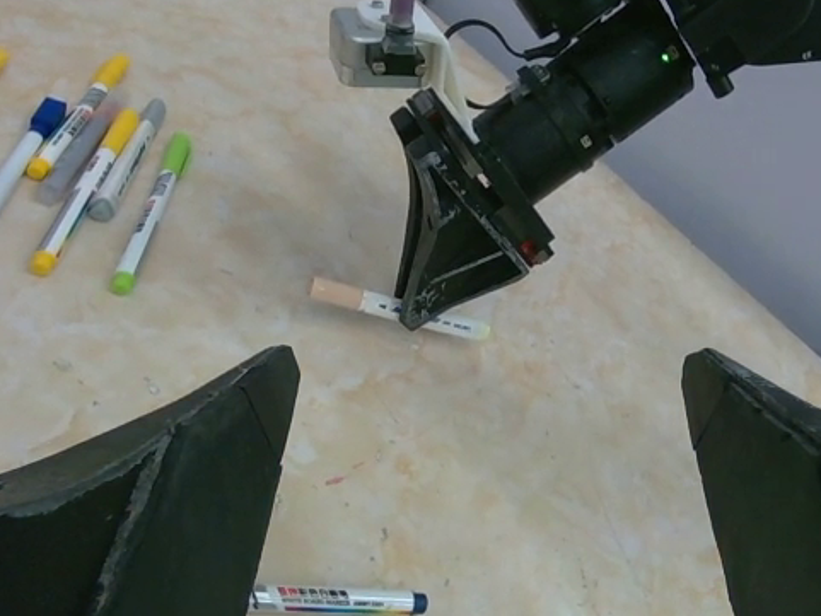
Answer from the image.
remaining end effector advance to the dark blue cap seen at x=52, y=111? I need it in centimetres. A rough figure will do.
24 centimetres
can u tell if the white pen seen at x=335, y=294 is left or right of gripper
left
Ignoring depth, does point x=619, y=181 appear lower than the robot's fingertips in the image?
no
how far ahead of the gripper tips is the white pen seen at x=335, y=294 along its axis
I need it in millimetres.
157 millimetres
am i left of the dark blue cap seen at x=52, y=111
no
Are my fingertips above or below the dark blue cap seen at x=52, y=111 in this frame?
below
